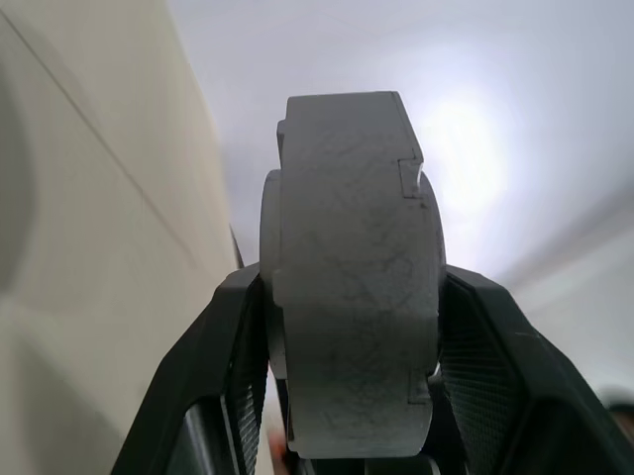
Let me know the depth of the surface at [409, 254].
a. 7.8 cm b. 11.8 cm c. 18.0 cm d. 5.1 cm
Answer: a.
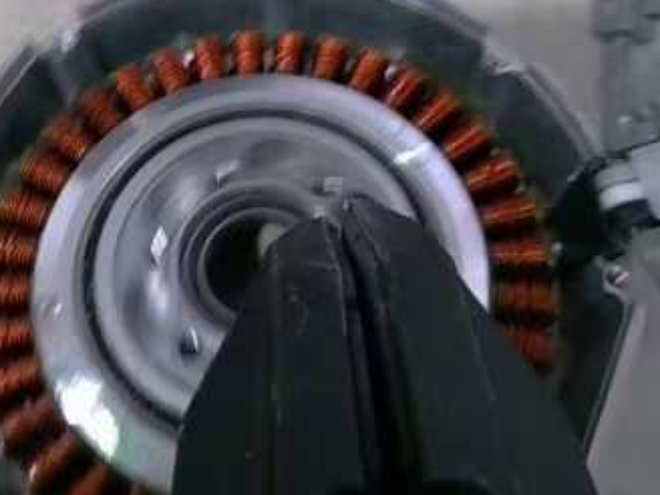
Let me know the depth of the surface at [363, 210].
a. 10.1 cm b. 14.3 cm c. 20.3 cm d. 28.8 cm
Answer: a.
